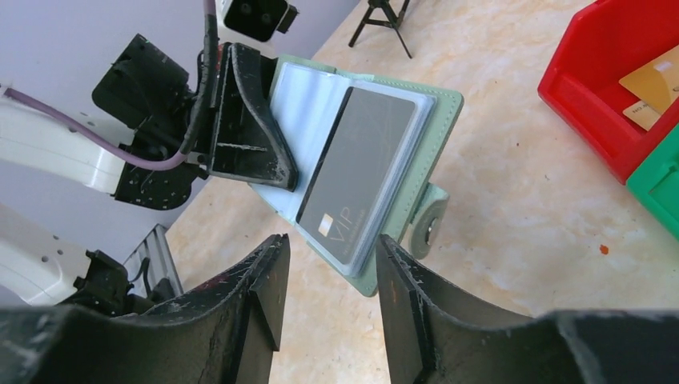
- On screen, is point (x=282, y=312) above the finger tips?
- No
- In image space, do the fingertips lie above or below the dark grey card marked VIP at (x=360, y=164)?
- Below
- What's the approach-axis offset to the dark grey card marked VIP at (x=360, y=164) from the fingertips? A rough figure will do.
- 5 cm
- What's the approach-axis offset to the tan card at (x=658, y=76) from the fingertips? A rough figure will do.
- 16 cm
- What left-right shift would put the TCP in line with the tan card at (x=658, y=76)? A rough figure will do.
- Right by 25 cm
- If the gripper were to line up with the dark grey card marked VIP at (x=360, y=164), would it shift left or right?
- Right
